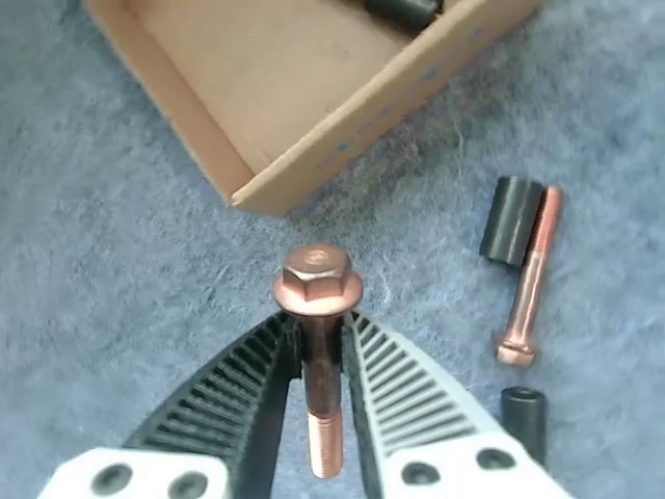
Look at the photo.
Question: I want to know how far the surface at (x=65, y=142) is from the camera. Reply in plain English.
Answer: The surface at (x=65, y=142) is at a depth of 10.3in.

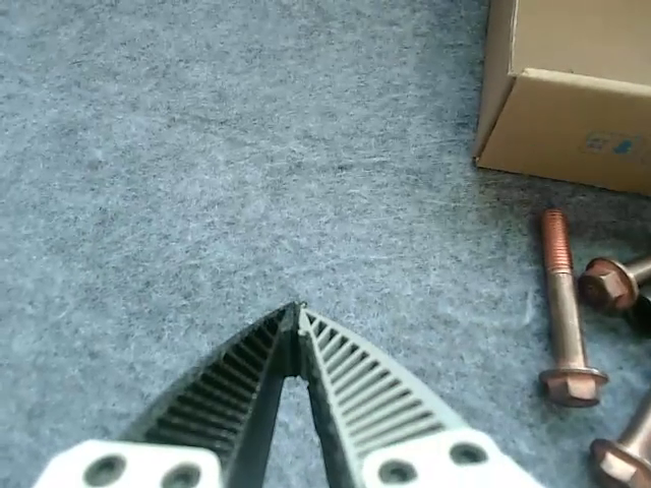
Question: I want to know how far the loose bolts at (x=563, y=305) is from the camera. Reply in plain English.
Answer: The loose bolts at (x=563, y=305) is at a depth of 6.1in.

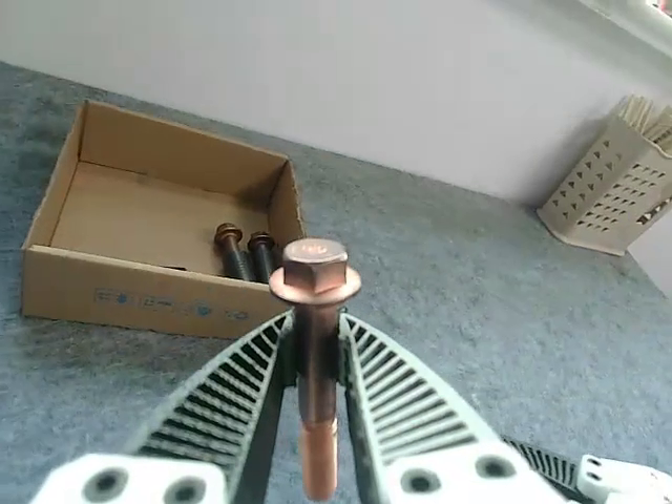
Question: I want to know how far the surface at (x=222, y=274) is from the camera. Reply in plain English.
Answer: The surface at (x=222, y=274) is at a depth of 13.0in.

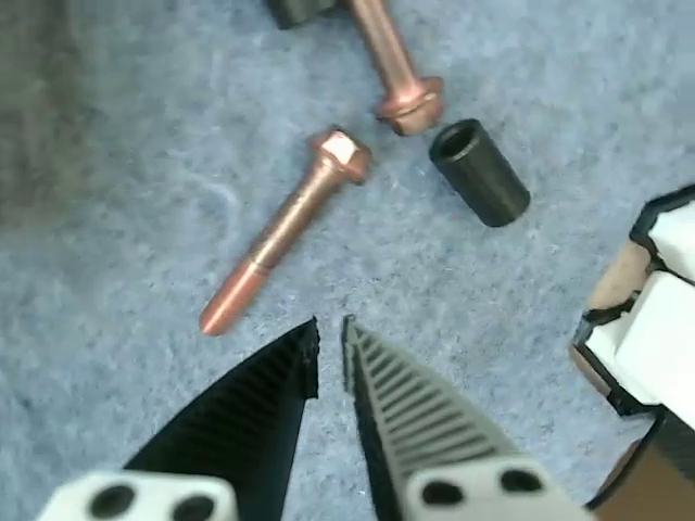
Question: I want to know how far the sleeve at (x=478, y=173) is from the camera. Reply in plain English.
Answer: The sleeve at (x=478, y=173) is at a depth of 5.8in.

